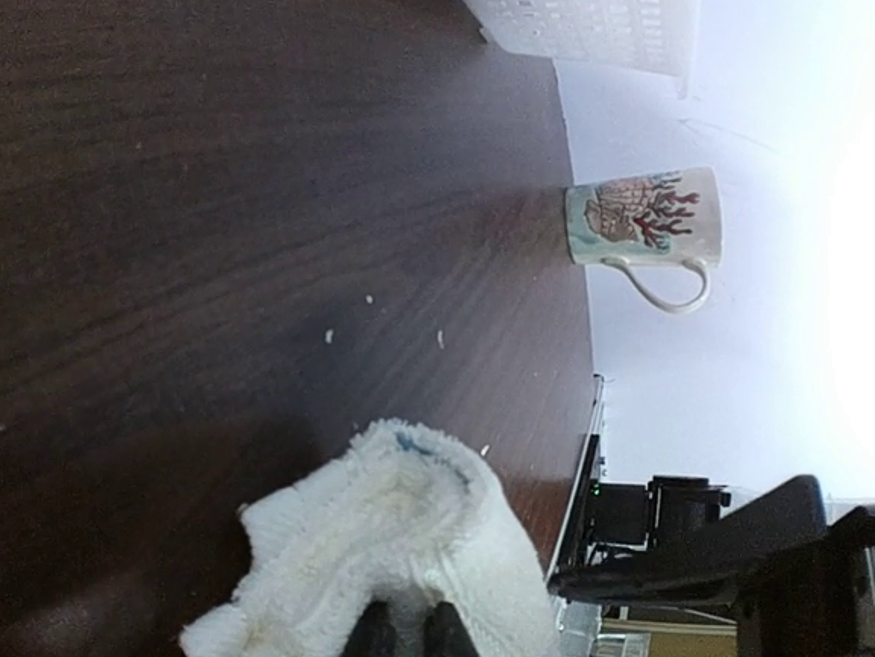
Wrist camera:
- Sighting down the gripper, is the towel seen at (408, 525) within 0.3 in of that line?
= No.
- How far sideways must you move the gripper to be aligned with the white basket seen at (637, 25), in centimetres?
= right: 10.1
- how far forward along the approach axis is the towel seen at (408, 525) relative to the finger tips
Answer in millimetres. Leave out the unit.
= 9
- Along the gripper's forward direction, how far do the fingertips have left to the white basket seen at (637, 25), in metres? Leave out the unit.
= 0.158
